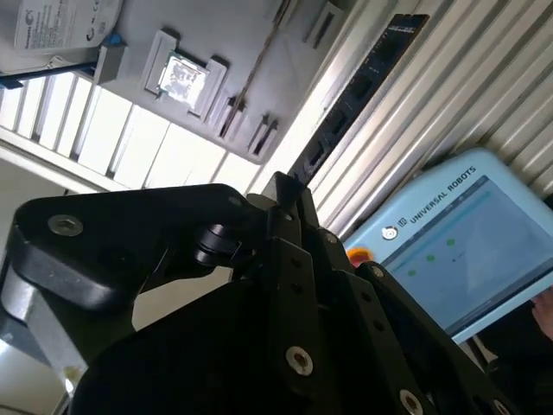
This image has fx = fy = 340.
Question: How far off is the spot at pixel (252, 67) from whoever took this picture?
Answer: ~0.307 meters

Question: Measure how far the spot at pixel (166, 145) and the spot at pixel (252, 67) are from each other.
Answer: ~0.121 meters

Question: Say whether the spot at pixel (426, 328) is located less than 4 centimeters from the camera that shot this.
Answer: No

